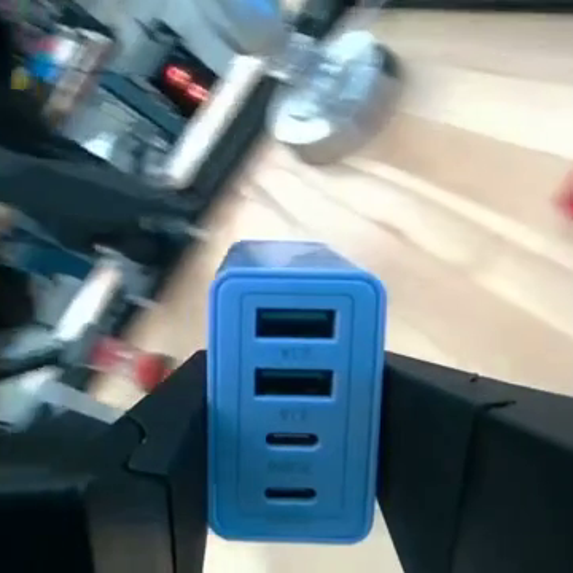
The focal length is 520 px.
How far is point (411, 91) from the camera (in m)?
0.446
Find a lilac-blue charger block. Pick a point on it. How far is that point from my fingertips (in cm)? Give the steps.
Where the fingertips would meet: at (289, 371), depth ~ 10.9 cm
Lilac-blue charger block: at (298, 390), depth ~ 8.2 cm
Ahead = object depth - fingertip depth = 8.2 - 10.9 = -2.7 cm
Right of the fingertips ~ -0.1 cm
Down from the fingertips ~ -0.2 cm
Total distance = sqrt(ahead**2 + right**2 + down**2) = sqrt((-2.7)**2 + (-0.1)**2 + (-0.2)**2) = 2.7 cm
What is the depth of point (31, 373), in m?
0.639
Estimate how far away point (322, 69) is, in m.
0.466
